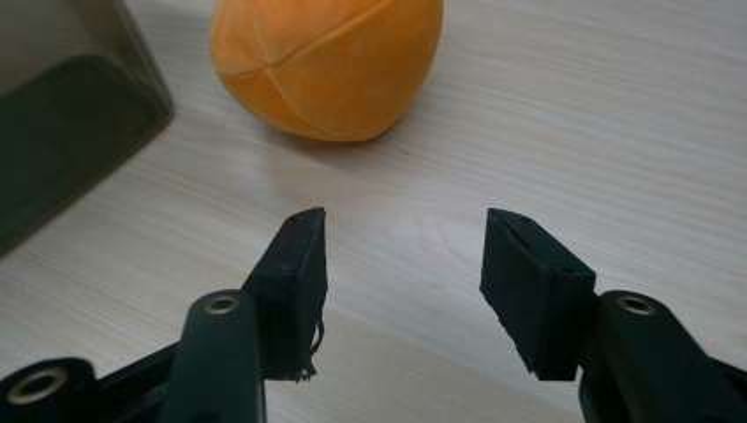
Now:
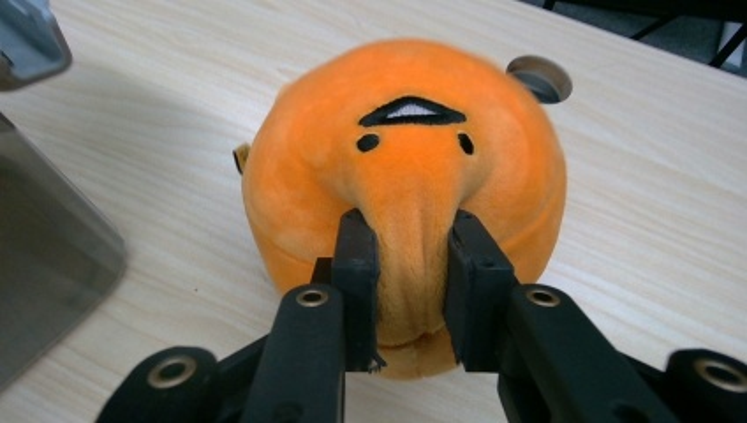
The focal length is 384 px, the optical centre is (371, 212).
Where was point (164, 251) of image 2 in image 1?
[201, 103]
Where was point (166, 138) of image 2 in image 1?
[197, 39]
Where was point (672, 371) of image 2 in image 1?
on the gripper
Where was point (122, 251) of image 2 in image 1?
[171, 99]
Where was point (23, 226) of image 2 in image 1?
[114, 35]
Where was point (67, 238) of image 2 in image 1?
[138, 60]
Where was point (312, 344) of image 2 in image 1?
on the gripper
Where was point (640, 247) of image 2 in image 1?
[569, 78]
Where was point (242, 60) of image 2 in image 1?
out of view
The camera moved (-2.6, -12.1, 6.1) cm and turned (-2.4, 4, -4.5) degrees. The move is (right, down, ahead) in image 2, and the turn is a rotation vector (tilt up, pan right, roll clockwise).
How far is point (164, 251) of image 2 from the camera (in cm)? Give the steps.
In image 1: (201, 103)
Lens distortion: small
Without the rotation = (201, 103) rotated by (2.4, -4, 4.5) degrees = (176, 67)
Shift in y = 67 - 251 = -184 px
Pixels from centre = 67 - 212 = -145 px
Depth = (focal length * move down - pixels from centre * move ahead) / shift = (384 * (-12.1) - (-145) * 6.1) / (-184) = (-4646.4 - (-884.5)) / (-184) = -3761.9 / (-184) = 20.4 cm
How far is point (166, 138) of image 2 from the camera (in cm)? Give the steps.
In image 1: (197, 39)
Lens distortion: small
Without the rotation = (197, 39) rotated by (2.4, -4, 4.5) degrees = (175, -2)
Shift in y = -2 - 138 = -140 px
Pixels from centre = -2 - 212 = -214 px
Depth = (focal length * move down - pixels from centre * move ahead) / shift = (384 * (-12.1) - (-214) * 6.1) / (-140) = (-4646.4 - (-1305.4)) / (-140) = -3341 / (-140) = 23.9 cm
